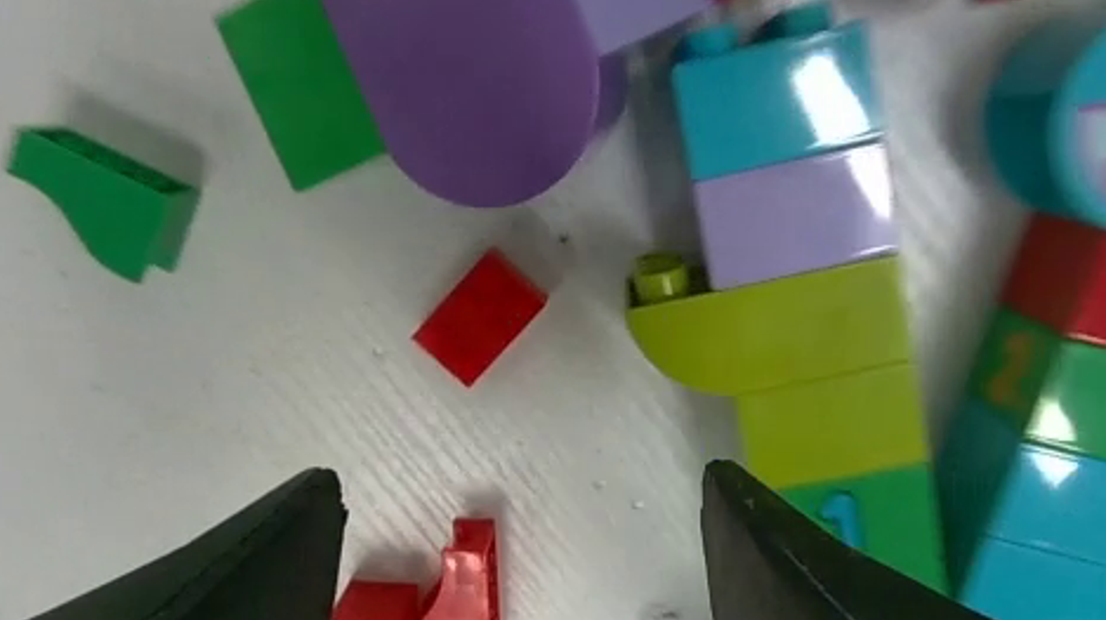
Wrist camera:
Input: Could you tell me whether the thin red lego at (489,310) would fit into a gap 30 mm wide?
Output: Yes.
Input: What is the longest dimension of the thin red lego at (489,310)? Answer in millimetres. Roughly is fine. Reply in plain English.
Output: Around 24 mm long.
